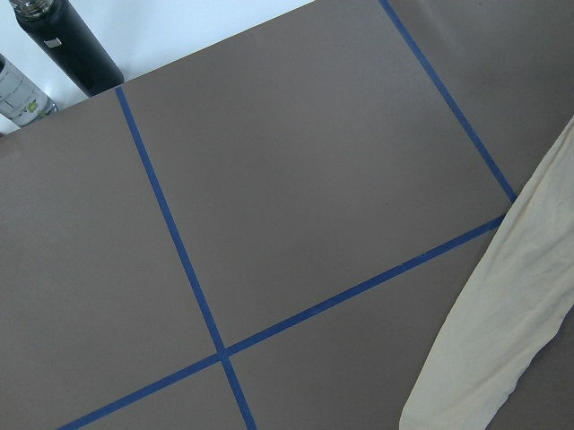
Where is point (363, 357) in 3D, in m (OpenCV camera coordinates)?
(0.087, 0.160, 0.476)

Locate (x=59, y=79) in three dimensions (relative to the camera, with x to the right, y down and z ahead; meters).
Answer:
(-0.367, -0.223, 0.671)

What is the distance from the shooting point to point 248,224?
0.53m

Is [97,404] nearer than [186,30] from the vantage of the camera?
Yes

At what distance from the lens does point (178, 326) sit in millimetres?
498

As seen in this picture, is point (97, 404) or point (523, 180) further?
point (523, 180)

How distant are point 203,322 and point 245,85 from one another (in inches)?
12.77

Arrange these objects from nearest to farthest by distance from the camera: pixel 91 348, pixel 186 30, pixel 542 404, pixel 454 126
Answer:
pixel 542 404 < pixel 91 348 < pixel 454 126 < pixel 186 30

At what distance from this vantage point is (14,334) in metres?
0.51

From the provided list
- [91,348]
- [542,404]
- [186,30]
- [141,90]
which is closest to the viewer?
[542,404]

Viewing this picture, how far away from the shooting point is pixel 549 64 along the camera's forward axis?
0.56m

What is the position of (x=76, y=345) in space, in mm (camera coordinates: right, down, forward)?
(-253, 154, 499)

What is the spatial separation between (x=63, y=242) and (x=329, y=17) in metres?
0.48

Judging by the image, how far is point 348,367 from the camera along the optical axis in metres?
0.47

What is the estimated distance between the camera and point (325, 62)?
1.918 feet

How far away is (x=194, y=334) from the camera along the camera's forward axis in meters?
0.49

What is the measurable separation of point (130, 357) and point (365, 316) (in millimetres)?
281

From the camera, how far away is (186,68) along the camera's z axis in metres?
0.60

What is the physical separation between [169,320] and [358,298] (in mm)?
228

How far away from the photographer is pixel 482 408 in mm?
447

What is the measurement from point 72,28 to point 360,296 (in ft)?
1.70

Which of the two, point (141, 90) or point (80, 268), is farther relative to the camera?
point (141, 90)

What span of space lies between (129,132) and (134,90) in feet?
0.22
